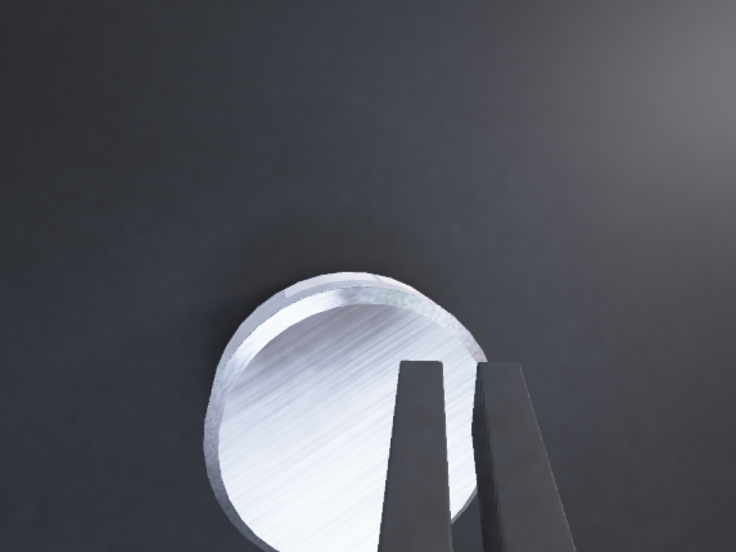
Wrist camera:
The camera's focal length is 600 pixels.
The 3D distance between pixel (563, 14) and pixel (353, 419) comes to fifteen centimetres.
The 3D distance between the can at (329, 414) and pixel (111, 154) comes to ten centimetres.
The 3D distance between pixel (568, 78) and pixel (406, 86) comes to six centimetres.
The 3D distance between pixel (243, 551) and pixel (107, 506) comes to five centimetres.
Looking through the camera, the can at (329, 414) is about seventeen centimetres away.
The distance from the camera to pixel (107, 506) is twenty centimetres.
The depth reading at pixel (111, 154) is eighteen centimetres.
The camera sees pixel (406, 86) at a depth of nineteen centimetres.
